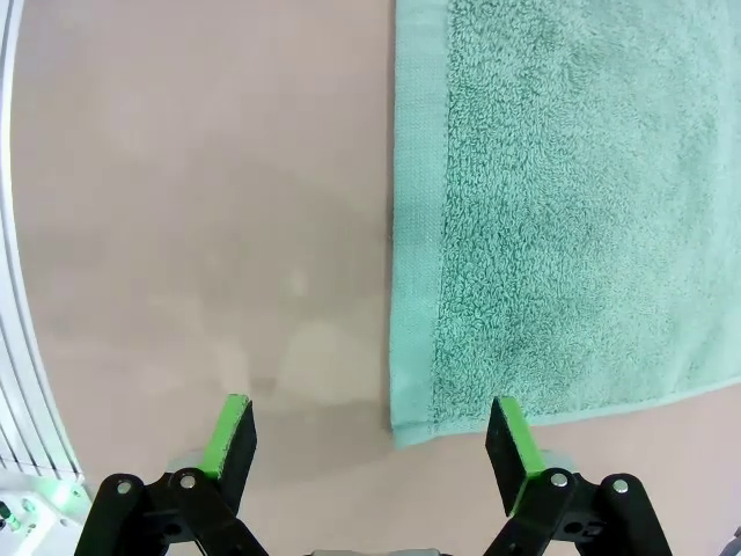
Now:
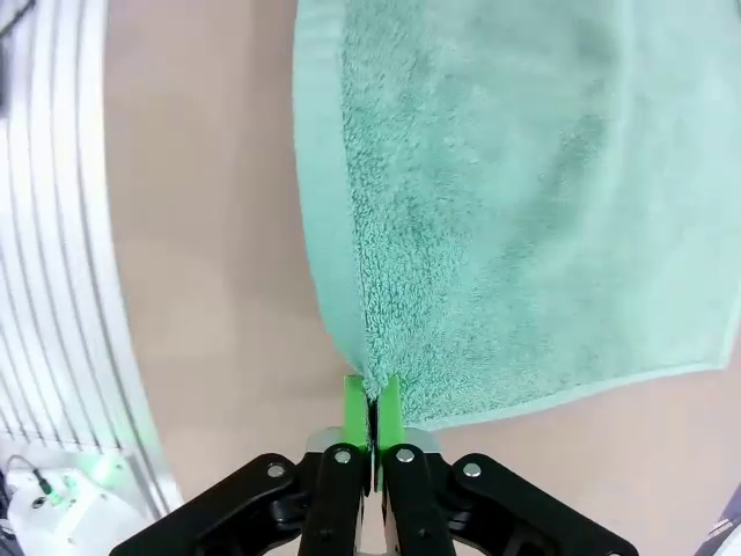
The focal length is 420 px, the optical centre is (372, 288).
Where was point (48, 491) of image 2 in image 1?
[6, 515]
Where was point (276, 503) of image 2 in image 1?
on the gripper
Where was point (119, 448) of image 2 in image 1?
[76, 473]
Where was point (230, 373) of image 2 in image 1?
[151, 418]
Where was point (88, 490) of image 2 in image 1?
[47, 515]
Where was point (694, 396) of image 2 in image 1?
[714, 430]
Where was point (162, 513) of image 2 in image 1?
hidden
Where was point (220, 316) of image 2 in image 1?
[132, 350]
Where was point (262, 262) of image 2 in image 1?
[175, 283]
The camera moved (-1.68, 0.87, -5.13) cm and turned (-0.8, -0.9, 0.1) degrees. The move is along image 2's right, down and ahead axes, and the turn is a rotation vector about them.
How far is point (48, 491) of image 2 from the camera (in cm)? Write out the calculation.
Same point in image 1: (6, 515)
Lens distortion: too large to triangulate
Estimated depth ≈ 32.5 cm
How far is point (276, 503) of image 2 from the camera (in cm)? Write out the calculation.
Same point in image 1: it moves with the camera, so can't triangulate
Estimated depth ≈ 9.1 cm
